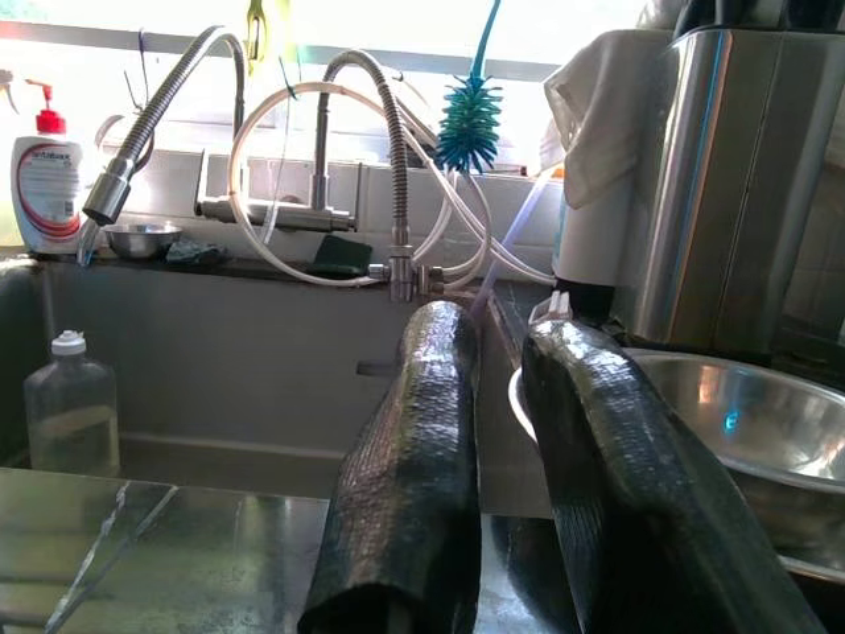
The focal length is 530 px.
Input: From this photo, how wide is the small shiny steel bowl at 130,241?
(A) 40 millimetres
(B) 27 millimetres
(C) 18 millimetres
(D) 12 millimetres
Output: A
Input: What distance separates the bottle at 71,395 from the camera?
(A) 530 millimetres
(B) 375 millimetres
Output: A
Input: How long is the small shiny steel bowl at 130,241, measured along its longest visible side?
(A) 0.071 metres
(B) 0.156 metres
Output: A
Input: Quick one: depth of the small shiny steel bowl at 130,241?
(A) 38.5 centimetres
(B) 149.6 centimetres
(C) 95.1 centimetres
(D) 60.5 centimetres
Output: D
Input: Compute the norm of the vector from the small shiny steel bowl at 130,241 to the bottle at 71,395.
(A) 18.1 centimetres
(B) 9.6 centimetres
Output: A
